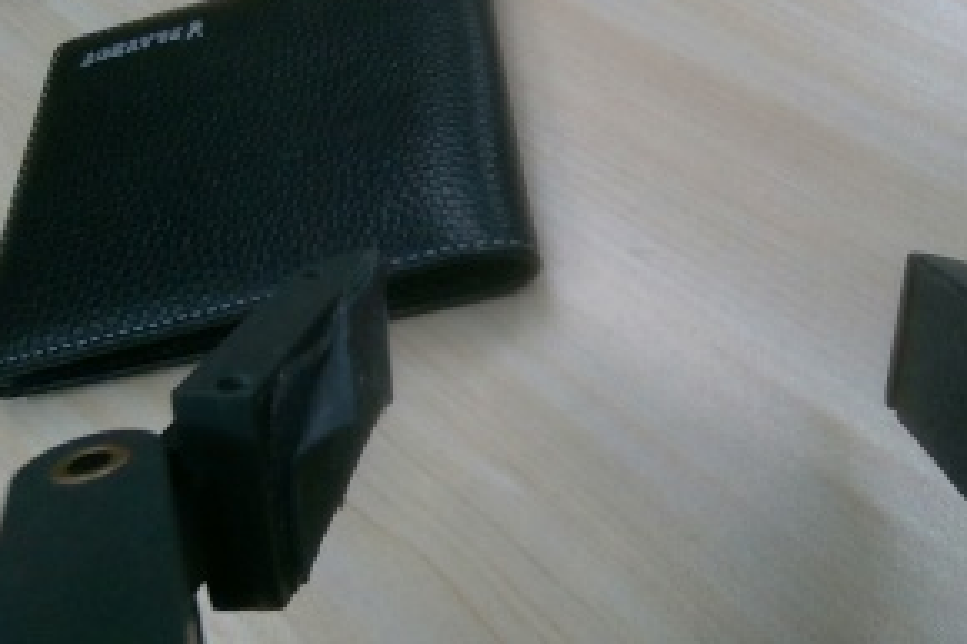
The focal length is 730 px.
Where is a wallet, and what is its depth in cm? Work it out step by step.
Pixel: (275, 131)
Opposite edges: (10, 206), (506, 102)
Span in pixels = sqrt((506 - 10)^2 + (206 - 102)^2) = 507 px
True span ≈ 11.1 cm
Depth = focal length * true span / span in pixels = 730 * 11.1 / 507 = 16.0 cm
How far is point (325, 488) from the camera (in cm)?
7.6
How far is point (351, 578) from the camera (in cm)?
12.4
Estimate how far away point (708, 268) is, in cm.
14.4
